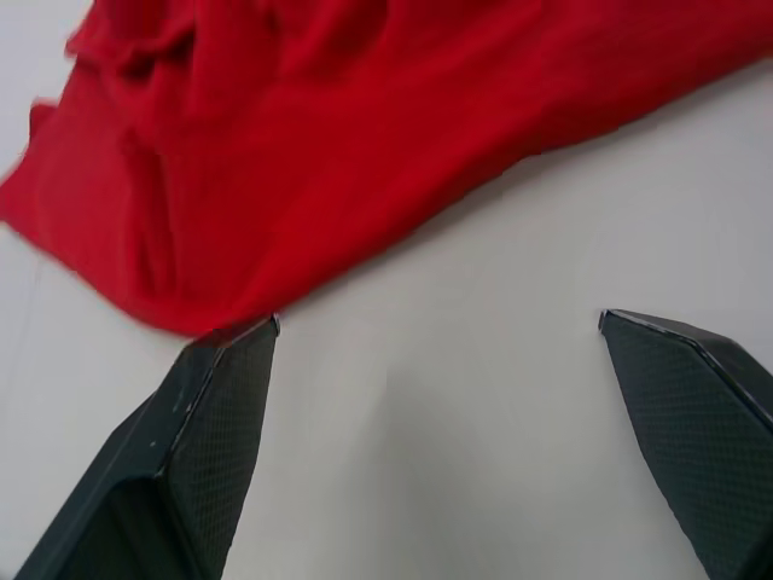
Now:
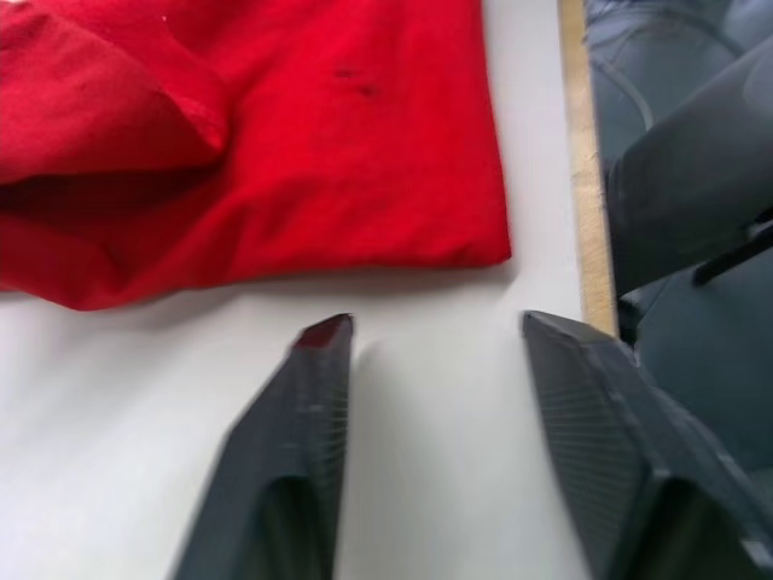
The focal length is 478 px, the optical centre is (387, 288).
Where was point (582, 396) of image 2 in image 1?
on the gripper
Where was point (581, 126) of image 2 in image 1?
out of view
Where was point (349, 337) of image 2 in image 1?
on the gripper
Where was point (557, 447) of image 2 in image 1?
on the gripper
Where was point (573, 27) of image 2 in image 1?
out of view
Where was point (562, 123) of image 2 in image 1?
out of view
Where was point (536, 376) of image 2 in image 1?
on the gripper
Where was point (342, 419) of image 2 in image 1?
on the gripper
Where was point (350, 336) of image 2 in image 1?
on the gripper
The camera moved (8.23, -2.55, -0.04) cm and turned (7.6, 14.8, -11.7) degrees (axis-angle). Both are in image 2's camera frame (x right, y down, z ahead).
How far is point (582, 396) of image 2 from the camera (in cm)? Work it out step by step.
Same point in image 1: it moves with the camera, so can't triangulate
Estimated depth ≈ 7.0 cm
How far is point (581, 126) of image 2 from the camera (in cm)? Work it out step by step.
Same point in image 1: out of view, so can't triangulate
Estimated depth ≈ 12.7 cm
